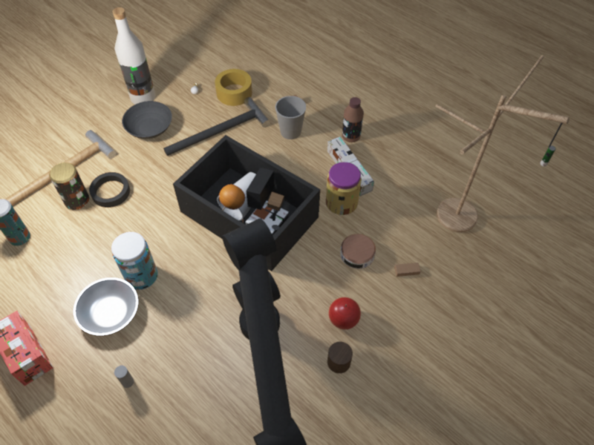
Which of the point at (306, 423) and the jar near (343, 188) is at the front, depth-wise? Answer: the point at (306, 423)
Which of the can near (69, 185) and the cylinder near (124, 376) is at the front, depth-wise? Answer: the cylinder
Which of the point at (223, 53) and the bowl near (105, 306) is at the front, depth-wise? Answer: the bowl near (105, 306)
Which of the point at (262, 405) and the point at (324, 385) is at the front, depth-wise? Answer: the point at (262, 405)
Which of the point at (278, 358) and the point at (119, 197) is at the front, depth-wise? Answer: the point at (278, 358)
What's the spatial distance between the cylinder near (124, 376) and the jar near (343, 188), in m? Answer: 0.66 metres
